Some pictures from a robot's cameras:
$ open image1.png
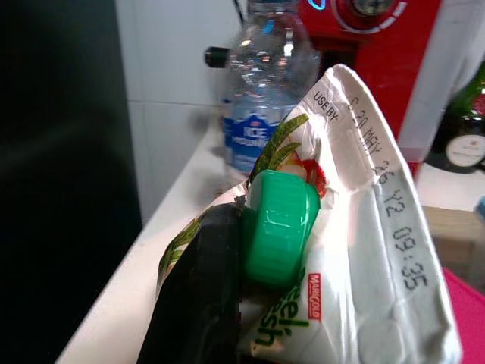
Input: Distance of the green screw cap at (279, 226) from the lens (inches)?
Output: 2.6 inches.
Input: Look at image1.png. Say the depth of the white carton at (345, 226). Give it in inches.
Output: 2.7 inches.
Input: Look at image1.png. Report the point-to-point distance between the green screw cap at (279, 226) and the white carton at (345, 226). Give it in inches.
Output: 0.6 inches.
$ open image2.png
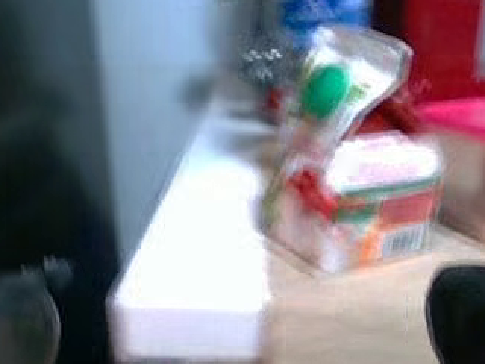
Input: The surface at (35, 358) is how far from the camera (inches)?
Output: 3.4 inches.
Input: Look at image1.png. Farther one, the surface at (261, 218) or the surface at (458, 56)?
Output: The surface at (458, 56).
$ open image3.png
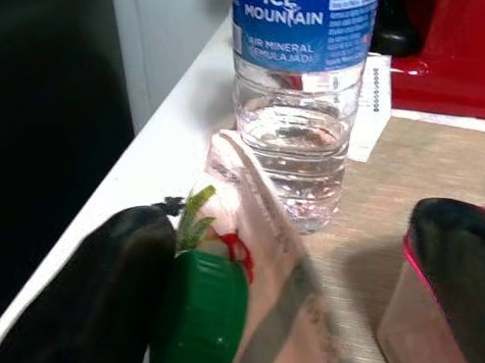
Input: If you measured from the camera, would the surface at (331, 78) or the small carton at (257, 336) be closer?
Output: The small carton at (257, 336).
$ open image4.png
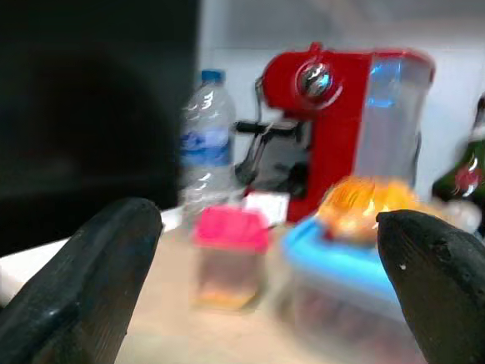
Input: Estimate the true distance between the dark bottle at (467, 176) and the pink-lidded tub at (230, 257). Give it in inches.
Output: 17.6 inches.
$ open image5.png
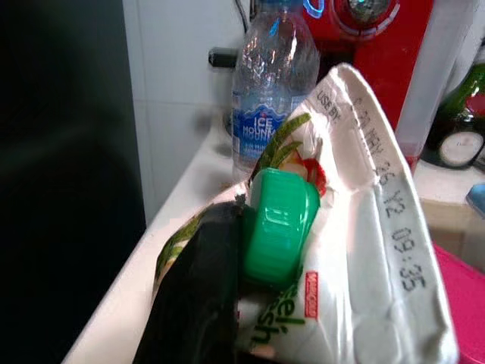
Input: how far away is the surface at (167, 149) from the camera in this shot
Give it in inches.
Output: 24.3 inches.
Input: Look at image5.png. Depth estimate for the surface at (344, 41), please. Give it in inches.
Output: 12.4 inches.
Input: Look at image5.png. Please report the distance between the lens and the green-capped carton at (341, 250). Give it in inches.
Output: 2.6 inches.
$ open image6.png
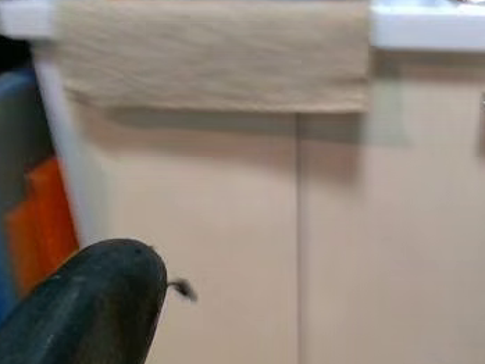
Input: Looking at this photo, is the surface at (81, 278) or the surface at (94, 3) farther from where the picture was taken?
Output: The surface at (94, 3).
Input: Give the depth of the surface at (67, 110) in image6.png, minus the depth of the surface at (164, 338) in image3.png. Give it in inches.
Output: 23.6 inches.
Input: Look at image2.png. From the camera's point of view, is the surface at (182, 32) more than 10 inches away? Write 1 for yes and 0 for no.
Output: 1
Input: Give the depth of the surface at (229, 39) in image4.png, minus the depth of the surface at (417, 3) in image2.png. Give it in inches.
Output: 9.4 inches.
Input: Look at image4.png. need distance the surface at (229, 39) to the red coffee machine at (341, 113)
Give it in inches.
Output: 17.3 inches.
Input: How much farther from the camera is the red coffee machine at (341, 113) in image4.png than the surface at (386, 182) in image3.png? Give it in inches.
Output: 8.7 inches.
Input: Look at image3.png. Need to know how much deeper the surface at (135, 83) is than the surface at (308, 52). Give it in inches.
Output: 17.3 inches.
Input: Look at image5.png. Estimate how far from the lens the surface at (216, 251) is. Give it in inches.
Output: 2.4 inches.
